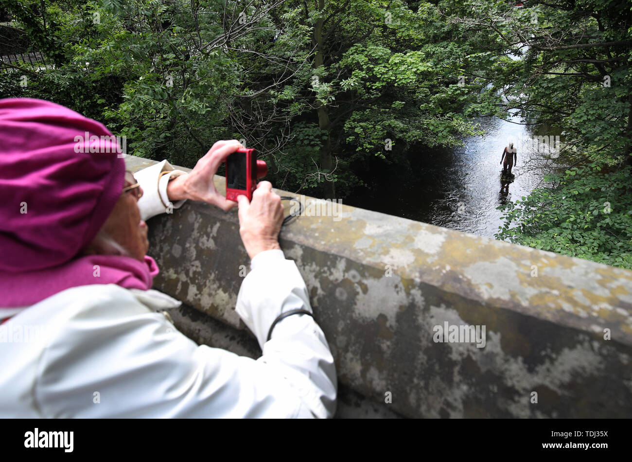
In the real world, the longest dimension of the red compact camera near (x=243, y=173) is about 9.0 centimetres.
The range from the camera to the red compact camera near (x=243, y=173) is 68.9 centimetres.
